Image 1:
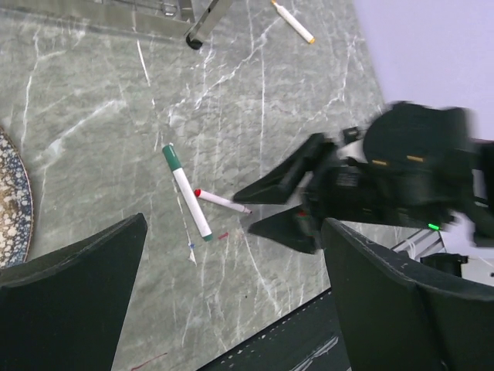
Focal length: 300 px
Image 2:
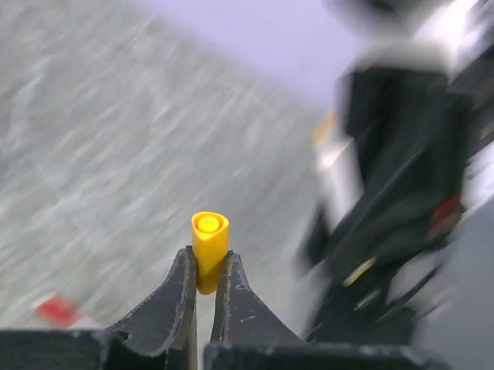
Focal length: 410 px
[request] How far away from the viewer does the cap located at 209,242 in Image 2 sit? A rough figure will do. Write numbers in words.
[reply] Thirteen centimetres
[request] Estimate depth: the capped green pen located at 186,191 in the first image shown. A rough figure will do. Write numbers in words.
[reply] Thirty-six centimetres
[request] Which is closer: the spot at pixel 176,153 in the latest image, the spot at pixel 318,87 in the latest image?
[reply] The spot at pixel 176,153 in the latest image
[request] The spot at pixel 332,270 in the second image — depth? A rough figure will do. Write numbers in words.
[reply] Twenty-two centimetres
